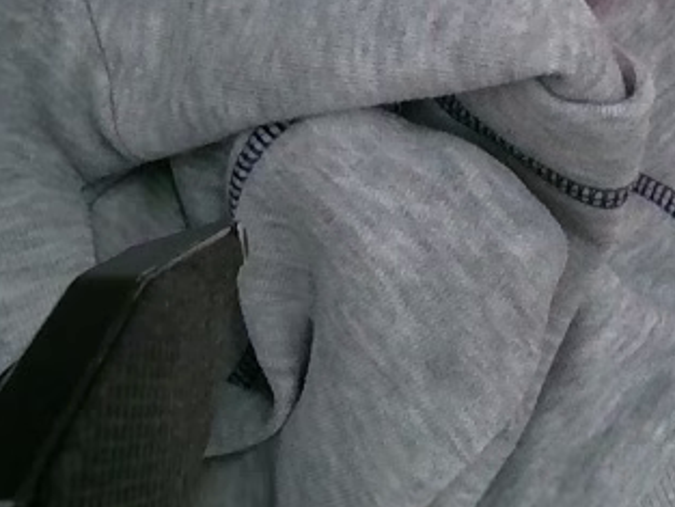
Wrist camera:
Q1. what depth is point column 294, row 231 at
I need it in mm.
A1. Approximately 136 millimetres.

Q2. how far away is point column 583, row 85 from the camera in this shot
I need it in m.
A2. 0.127 metres, roughly.

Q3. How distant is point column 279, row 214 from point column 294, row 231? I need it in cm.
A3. Close to 0.4 centimetres.

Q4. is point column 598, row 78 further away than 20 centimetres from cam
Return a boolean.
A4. false

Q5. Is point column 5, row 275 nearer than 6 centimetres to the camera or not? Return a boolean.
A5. false

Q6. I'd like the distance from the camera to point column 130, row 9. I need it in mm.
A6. About 149 millimetres from the camera.

